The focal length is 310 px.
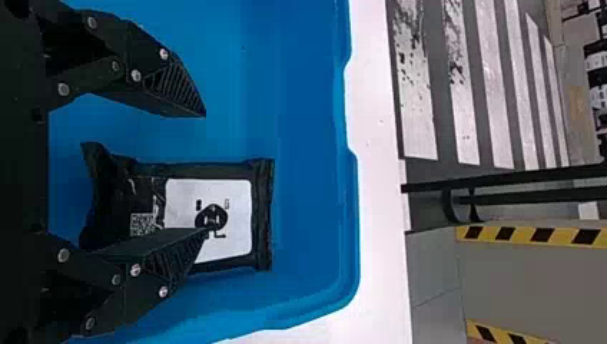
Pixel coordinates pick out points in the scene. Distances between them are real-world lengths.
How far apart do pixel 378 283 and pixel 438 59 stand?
2.347 meters

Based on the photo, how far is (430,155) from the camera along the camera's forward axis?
2044mm

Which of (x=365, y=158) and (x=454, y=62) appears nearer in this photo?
(x=365, y=158)

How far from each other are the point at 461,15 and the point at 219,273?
10.581 ft

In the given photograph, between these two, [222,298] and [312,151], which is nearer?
[222,298]

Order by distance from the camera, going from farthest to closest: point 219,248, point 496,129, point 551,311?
point 496,129, point 551,311, point 219,248

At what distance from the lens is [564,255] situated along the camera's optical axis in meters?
1.670

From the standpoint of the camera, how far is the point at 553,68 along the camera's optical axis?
5.002 m

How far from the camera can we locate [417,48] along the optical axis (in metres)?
2.113

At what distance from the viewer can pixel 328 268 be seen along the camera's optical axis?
0.246 m

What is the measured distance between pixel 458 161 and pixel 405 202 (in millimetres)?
803

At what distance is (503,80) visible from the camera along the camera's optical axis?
326.5 cm

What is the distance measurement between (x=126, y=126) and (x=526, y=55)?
5.007m

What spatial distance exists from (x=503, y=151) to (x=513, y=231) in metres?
1.400

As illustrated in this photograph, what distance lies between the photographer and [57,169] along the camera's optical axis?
0.618 ft

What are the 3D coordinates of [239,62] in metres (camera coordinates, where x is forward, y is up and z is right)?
(0.282, 0.098, -0.062)

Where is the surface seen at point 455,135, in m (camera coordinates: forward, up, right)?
(2.338, 0.266, 1.119)

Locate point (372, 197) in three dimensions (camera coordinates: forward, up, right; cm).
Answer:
(38.7, -3.3, 8.1)

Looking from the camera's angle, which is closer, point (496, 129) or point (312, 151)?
point (312, 151)

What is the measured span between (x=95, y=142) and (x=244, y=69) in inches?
5.57

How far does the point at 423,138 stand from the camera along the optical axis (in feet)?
6.587

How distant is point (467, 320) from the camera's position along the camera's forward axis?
2.041 m

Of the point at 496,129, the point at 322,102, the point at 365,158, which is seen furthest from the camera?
the point at 496,129
